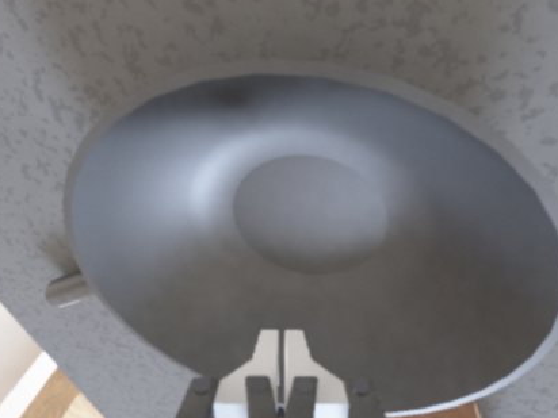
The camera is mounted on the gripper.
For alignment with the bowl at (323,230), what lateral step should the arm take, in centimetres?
2 right
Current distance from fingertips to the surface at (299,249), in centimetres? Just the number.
5
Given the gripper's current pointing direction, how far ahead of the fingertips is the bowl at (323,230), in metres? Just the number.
0.04
